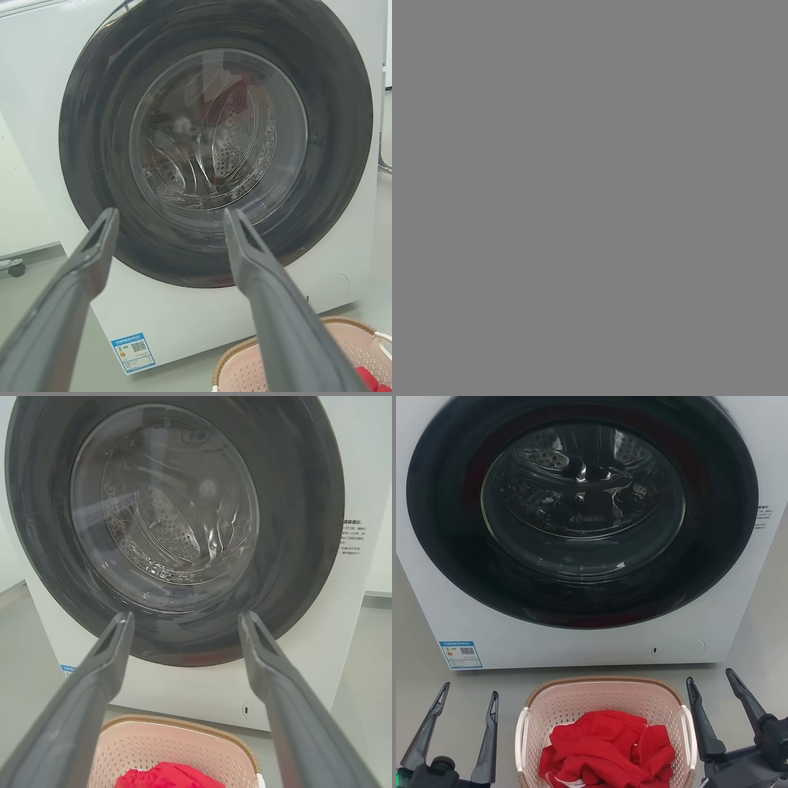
<question>How far off is point (x=209, y=117) from whoever took this picture? In mm, please.</question>
<answer>~452 millimetres.</answer>
<question>How much distance lies between point (x=170, y=360) and point (x=367, y=266), point to point? In mm, please.</question>
<answer>~501 millimetres.</answer>
<question>Report the depth value at point (x=367, y=266). In mm, please.</question>
<answer>~627 millimetres.</answer>
<question>Who is nearer to the camera, point (x=275, y=32) or point (x=170, y=360)?</question>
<answer>Point (x=275, y=32).</answer>
<question>Estimate the real-world distance between point (x=71, y=200) and point (x=275, y=32). In mm, please.</question>
<answer>~389 millimetres.</answer>
<question>distance point (x=40, y=74) and point (x=209, y=117)
In mm, please.</question>
<answer>~261 millimetres.</answer>
<question>how far away is point (x=40, y=74) from the camera in this shot
In mm, please.</question>
<answer>~351 millimetres.</answer>
